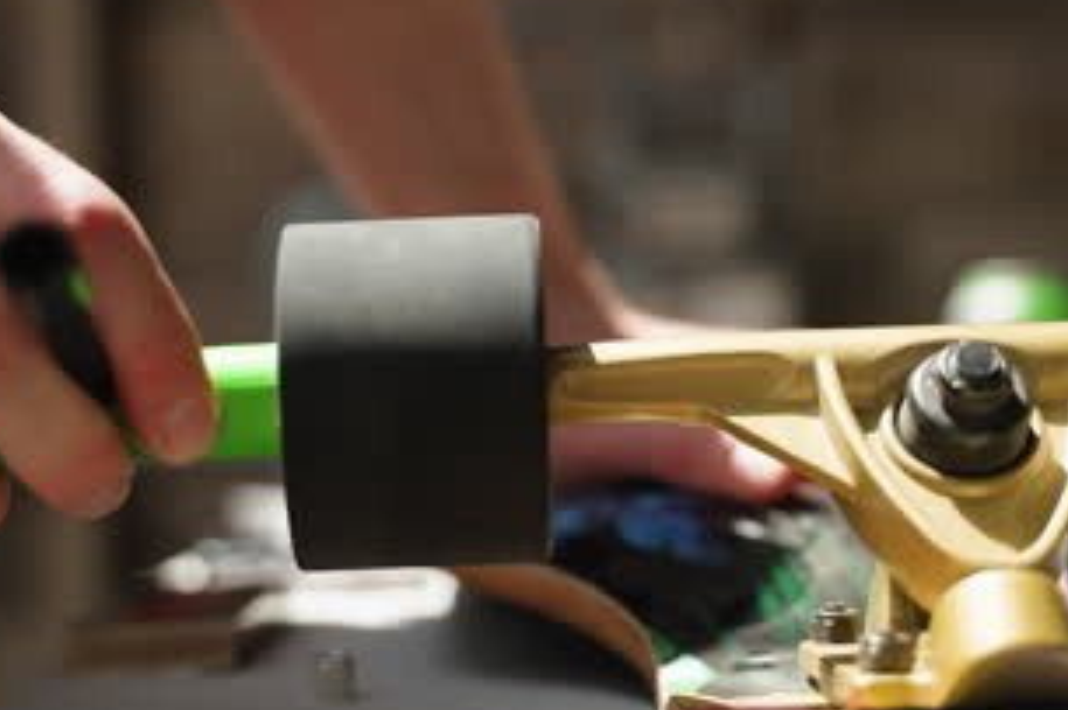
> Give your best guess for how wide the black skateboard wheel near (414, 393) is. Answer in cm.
5.5
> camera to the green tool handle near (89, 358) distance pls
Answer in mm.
496
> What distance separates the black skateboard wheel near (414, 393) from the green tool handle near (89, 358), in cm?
6.8
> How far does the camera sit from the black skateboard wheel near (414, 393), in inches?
19.5
